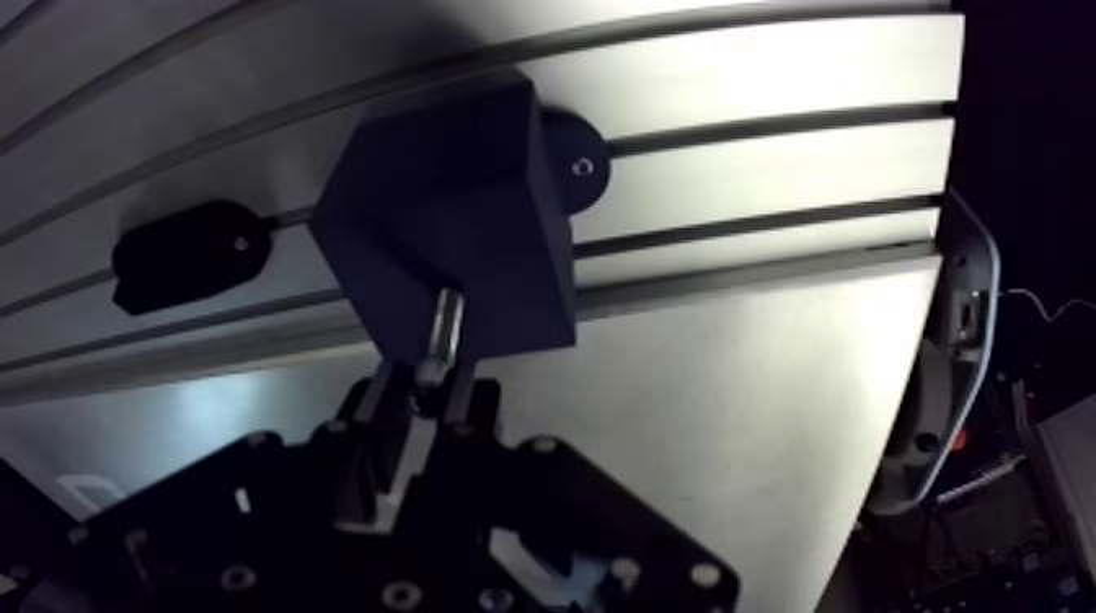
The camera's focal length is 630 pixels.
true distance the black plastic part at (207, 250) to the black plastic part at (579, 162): 180 mm.
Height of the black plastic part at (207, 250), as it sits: 25 mm.
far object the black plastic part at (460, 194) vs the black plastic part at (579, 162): The black plastic part at (579, 162).
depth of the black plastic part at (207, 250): 268 mm.
